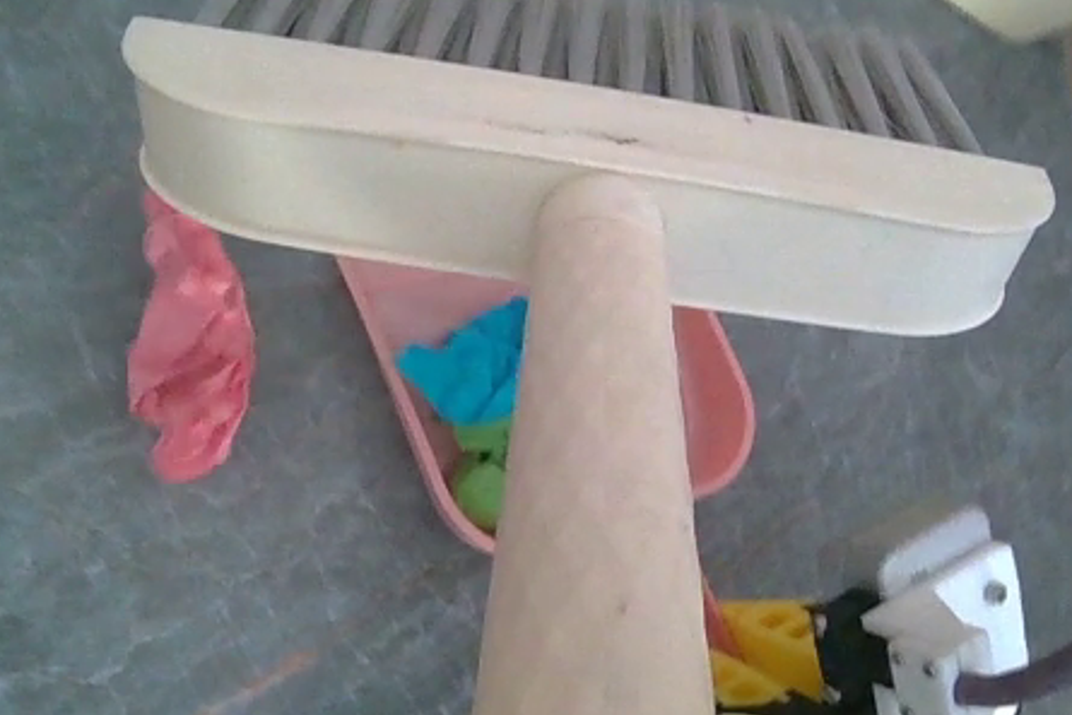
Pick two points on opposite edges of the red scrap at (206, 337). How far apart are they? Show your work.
Physical size ~ 3.4 cm
Edge pixels: (136, 337), (254, 337)
Size in pixels = 254 - 136 = 118 px
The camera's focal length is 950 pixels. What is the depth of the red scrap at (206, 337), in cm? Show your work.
Distance from the camera = focal length * physical size / size in pixels = 950 * 3.4 / 118 = 27.4 cm
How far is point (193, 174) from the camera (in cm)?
14.9
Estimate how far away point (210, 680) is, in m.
0.295
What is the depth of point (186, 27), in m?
0.152
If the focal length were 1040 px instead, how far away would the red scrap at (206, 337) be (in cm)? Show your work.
Distance from the camera = focal length * physical size / size in pixels = 1040 * 3.4 / 118 = 30.0 cm
